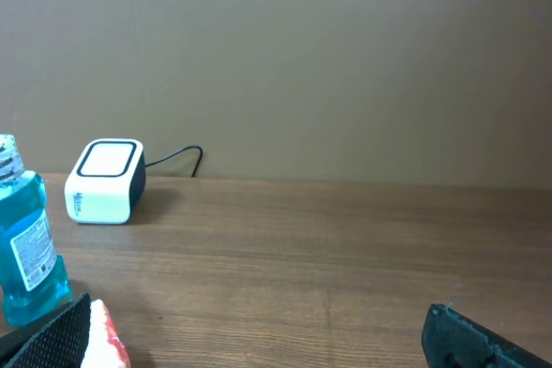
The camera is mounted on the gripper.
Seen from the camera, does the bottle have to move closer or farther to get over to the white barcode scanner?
farther
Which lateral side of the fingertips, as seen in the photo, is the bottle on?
left
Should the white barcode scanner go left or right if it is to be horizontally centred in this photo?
right
